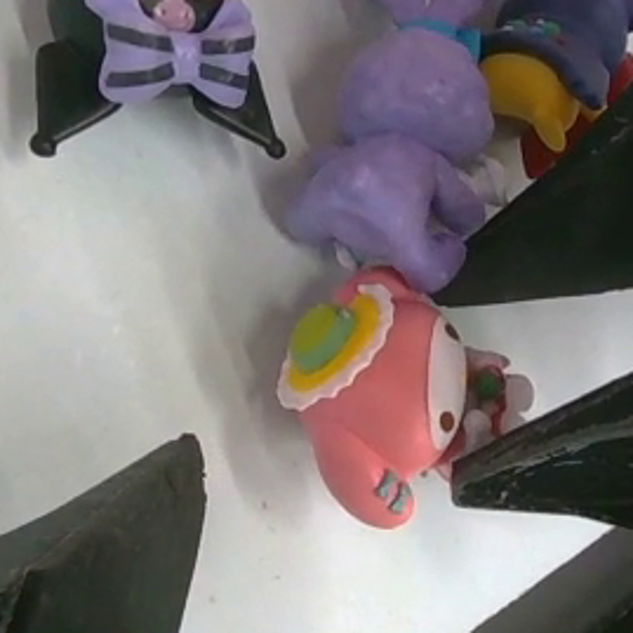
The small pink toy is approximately 1.6 inches in width.
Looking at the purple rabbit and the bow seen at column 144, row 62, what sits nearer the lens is the bow.
